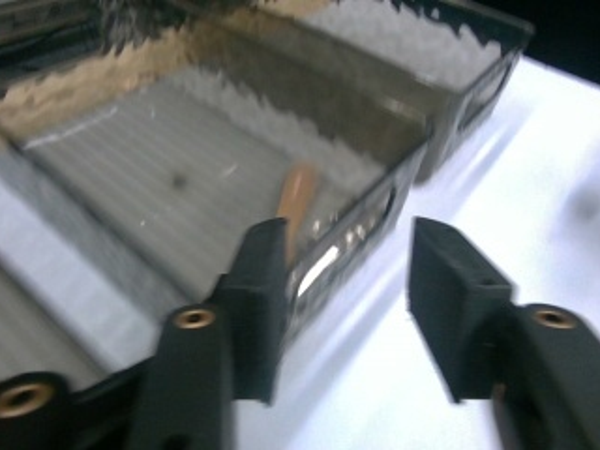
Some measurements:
Tell me if the bin wall at (338,85) is beyond 0.2 m from the camera. Answer: Yes
Would the point at (135,287) be more than 0.4 m from the camera in this shot? Answer: No
Which has more distance from the camera: the point at (158,291) or the point at (130,229)? Answer: The point at (130,229)
Is it the case that the point at (291,173) is closer to the camera than the point at (66,265)? Answer: No
